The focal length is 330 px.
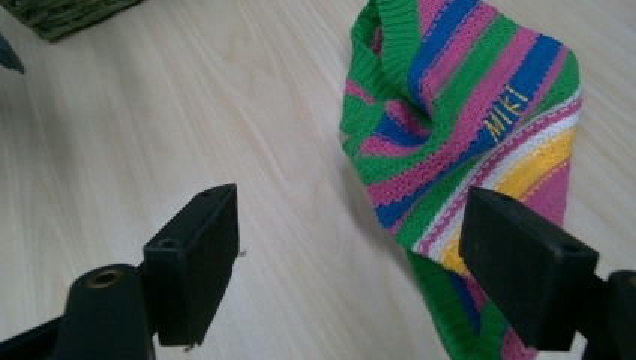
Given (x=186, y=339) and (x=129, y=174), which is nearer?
(x=186, y=339)

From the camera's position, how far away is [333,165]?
213 millimetres

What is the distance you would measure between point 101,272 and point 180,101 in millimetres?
208

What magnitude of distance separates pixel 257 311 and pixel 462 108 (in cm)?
16.1

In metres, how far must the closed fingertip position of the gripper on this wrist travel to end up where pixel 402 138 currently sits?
0.079

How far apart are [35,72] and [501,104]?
1.184 feet

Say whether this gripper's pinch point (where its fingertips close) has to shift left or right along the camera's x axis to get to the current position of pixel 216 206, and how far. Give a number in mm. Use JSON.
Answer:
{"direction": "left", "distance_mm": 35}

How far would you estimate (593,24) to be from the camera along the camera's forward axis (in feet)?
0.740

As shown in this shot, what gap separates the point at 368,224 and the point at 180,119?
0.514ft

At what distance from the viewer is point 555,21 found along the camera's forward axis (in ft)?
0.755

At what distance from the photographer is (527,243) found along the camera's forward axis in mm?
73

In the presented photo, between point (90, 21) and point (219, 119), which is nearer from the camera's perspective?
point (219, 119)

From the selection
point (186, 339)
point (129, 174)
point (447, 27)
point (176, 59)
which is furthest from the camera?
point (176, 59)

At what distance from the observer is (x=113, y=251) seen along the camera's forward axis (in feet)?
0.694

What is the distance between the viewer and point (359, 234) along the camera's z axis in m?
0.195

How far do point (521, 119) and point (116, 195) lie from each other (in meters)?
0.261

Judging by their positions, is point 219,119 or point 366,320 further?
point 219,119

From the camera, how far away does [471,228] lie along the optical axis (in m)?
0.094

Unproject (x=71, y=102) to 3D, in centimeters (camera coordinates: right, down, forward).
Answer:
(-19.8, -6.2, 26.1)

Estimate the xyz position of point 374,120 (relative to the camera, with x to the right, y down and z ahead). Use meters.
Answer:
(0.032, -0.033, 0.183)

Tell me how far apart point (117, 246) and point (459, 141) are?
218mm

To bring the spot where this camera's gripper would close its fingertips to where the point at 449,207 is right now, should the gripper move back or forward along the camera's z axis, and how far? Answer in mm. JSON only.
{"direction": "forward", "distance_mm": 59}

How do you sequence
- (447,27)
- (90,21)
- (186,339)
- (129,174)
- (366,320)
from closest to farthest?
1. (186,339)
2. (366,320)
3. (447,27)
4. (129,174)
5. (90,21)

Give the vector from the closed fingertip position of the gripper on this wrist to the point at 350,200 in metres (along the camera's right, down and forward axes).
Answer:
(0.012, 0.006, 0.091)

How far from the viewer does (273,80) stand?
24.3 centimetres

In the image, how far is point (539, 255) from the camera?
2.73 inches

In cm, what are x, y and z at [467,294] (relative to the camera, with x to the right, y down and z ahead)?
(8.0, 6.2, 17.4)
